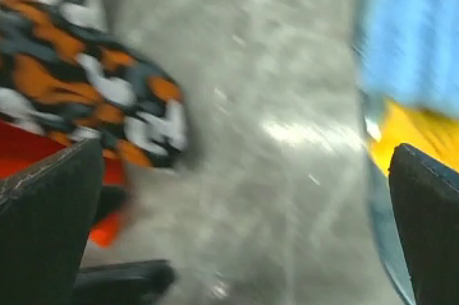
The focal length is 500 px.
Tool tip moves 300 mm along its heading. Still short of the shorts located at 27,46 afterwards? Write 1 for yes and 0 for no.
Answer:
0
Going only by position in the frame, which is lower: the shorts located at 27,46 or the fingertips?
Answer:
the fingertips
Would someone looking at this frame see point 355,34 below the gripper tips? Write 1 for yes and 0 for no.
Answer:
0
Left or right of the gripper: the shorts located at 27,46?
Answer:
left
